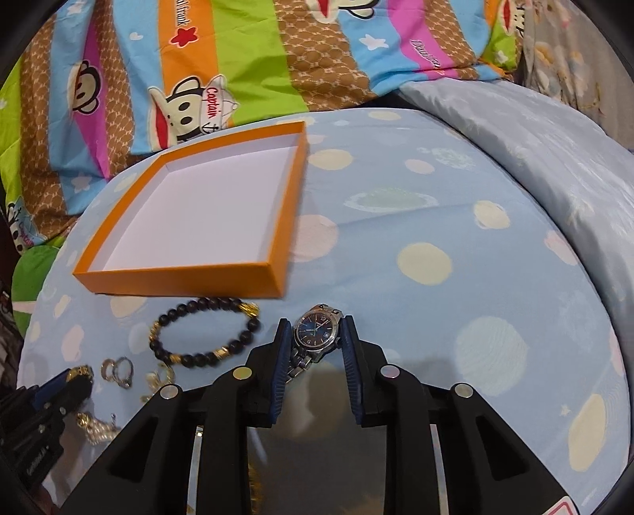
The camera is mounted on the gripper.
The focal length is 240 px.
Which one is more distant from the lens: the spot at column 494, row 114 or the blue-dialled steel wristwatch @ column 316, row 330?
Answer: the spot at column 494, row 114
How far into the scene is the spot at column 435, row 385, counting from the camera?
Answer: 9.9 cm
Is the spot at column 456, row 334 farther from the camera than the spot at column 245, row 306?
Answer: no
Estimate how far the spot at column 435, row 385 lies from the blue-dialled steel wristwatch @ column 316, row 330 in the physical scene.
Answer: 6.6 cm
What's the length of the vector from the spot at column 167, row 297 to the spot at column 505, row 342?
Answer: 21.9 cm
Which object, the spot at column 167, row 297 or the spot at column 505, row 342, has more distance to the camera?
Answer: the spot at column 167, row 297
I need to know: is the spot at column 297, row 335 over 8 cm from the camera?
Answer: yes
